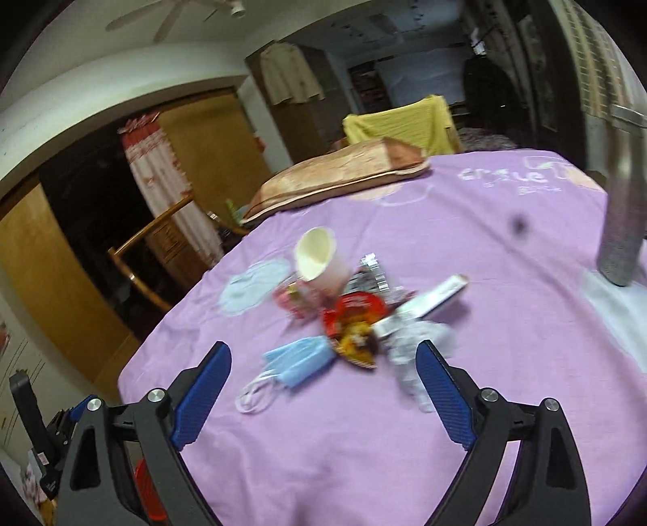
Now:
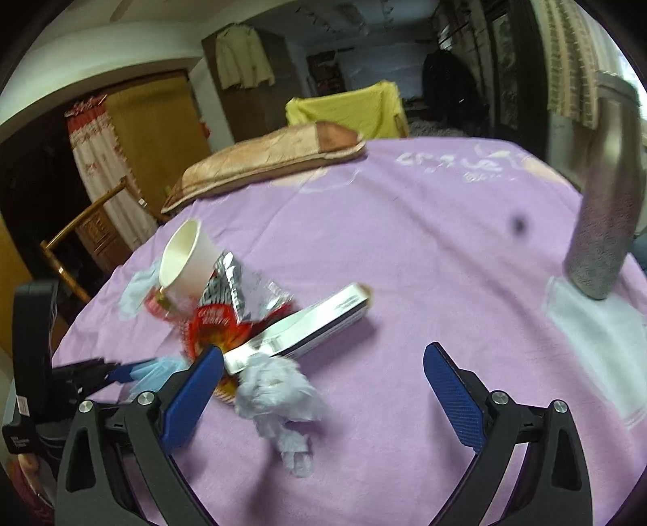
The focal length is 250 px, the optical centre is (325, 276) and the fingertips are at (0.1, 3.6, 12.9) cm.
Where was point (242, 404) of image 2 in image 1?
[401, 350]
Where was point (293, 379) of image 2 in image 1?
[436, 329]
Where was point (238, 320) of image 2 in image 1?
[385, 301]
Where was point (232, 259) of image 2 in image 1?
[374, 259]
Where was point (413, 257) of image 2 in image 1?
[487, 258]
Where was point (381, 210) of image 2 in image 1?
[455, 220]
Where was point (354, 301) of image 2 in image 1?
[456, 286]
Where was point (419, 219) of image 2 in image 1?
[487, 228]
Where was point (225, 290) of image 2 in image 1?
[367, 281]
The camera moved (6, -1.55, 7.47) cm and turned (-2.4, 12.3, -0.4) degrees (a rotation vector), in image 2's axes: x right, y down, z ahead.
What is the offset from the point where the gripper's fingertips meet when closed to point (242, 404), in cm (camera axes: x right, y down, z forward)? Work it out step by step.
In image 1: (401, 350)
Lens distortion: too large to triangulate
Estimated depth ≈ 11.0 cm
Right of the camera ≈ -4.2 cm
Down from the camera ≈ 6.5 cm
Offset = (right, down, depth) − fingertips = (-4.2, 6.5, 11.0) − (0.1, 3.6, 12.9) = (-4.3, 2.9, -1.9) cm
Would the fingertips close on that exact spot? no
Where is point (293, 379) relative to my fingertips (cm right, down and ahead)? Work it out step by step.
In image 1: (436, 329)
Lens distortion: too large to triangulate
Estimated depth ≈ 11.4 cm
Right of the camera ≈ -1.5 cm
Down from the camera ≈ 5.0 cm
Offset = (right, down, depth) − fingertips = (-1.5, 5.0, 11.4) − (0.1, 3.6, 12.9) = (-1.6, 1.4, -1.5) cm
Would the fingertips close on that exact spot? yes
